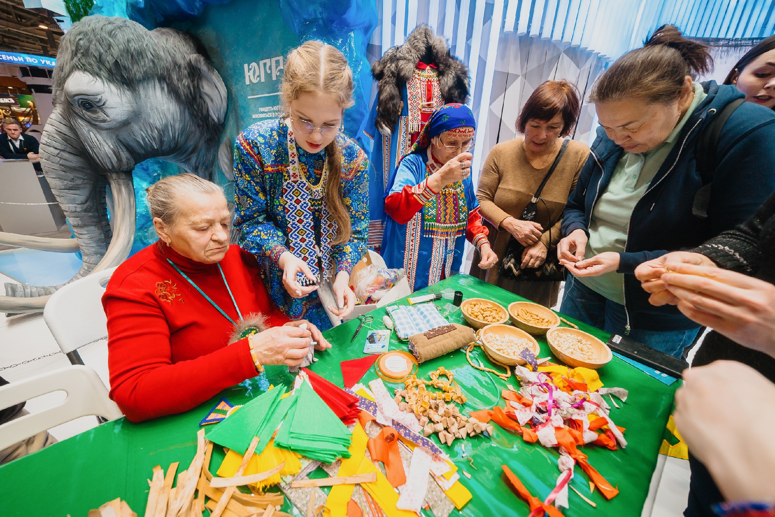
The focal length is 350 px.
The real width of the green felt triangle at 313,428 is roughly 14.4 centimeters.
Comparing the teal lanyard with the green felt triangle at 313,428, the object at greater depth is the teal lanyard.
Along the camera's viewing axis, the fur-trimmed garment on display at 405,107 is 182.2 centimeters out.
